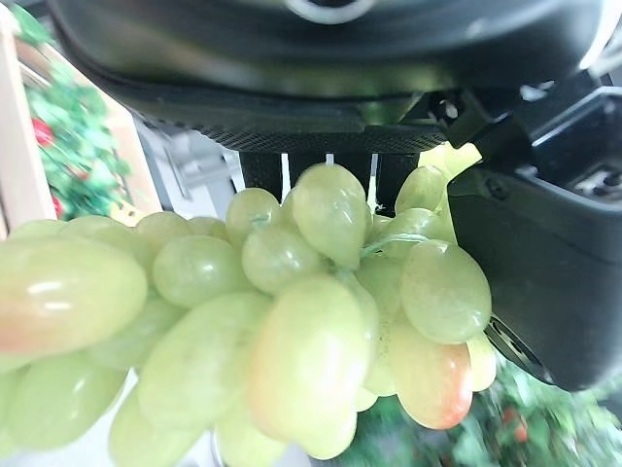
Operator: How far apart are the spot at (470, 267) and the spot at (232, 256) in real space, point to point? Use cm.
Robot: 6.7 cm
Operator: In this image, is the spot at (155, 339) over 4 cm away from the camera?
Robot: Yes
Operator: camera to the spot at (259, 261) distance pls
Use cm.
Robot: 8.0 cm
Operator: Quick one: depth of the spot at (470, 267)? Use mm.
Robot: 77 mm
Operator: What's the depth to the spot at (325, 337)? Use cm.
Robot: 6.5 cm
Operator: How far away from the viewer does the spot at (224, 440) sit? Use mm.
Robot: 79 mm
